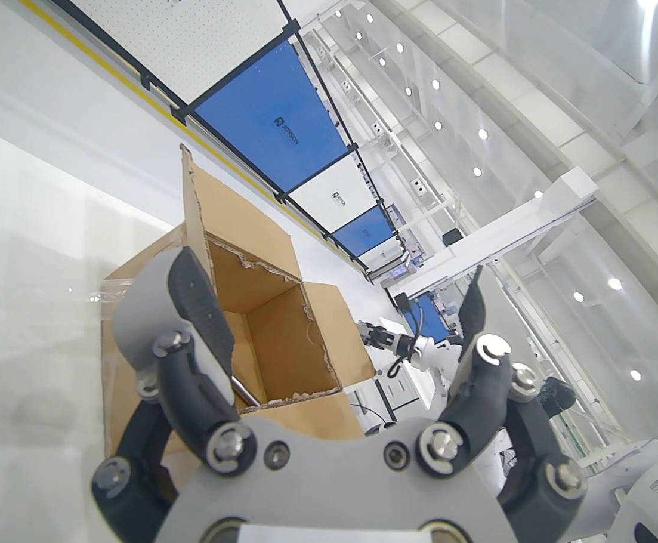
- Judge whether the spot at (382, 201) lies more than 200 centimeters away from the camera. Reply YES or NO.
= YES
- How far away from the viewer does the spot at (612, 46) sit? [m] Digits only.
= 3.23
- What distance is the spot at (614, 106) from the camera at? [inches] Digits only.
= 145
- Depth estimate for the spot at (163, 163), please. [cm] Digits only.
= 177
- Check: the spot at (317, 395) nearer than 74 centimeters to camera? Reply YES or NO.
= YES
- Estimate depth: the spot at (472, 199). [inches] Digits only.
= 264
